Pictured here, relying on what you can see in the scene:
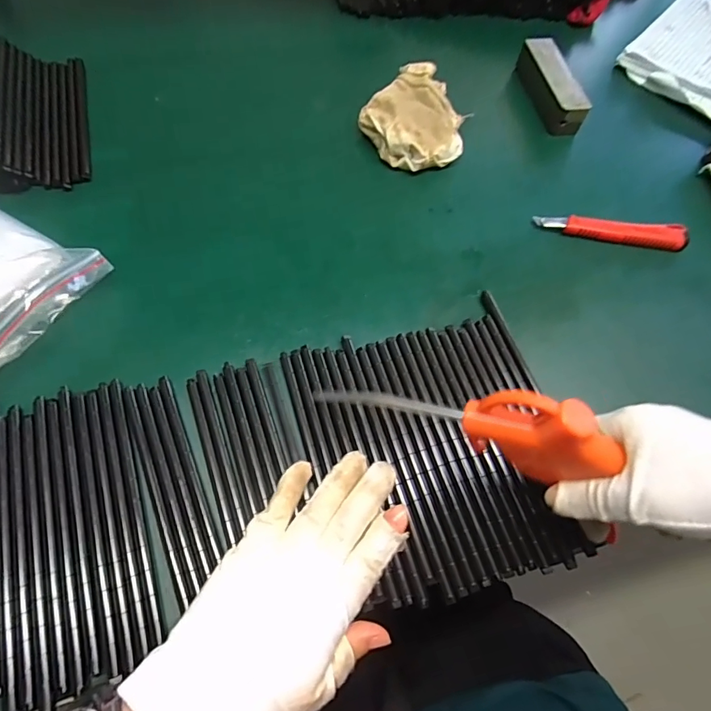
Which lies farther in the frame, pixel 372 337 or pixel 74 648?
pixel 372 337

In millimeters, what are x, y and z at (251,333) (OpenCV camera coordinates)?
(-79, -17, 339)

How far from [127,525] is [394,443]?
0.174m

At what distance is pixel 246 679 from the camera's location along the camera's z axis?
210 mm

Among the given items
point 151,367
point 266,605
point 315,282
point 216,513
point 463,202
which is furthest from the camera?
point 463,202

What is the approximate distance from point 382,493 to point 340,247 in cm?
21.5

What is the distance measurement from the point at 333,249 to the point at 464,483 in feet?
0.719

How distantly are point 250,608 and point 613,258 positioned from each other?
0.405m

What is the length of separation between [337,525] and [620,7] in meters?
0.830

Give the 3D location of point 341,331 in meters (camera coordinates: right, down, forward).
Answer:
(-0.011, -0.018, 0.344)

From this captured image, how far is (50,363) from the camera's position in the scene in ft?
1.053

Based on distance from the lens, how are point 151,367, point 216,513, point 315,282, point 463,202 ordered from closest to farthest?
point 216,513, point 151,367, point 315,282, point 463,202

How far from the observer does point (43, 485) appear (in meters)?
0.280

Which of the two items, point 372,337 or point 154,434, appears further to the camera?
point 372,337

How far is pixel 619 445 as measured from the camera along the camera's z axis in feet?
0.740

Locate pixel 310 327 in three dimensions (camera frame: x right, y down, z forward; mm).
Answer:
(-34, -22, 345)

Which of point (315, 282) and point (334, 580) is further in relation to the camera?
point (315, 282)

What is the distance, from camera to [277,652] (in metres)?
0.221

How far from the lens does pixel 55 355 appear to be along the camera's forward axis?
32.5 cm

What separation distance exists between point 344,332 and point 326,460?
10.0 cm

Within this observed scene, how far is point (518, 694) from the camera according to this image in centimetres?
36.7

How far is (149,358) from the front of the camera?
0.326m

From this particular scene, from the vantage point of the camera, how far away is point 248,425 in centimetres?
30.4
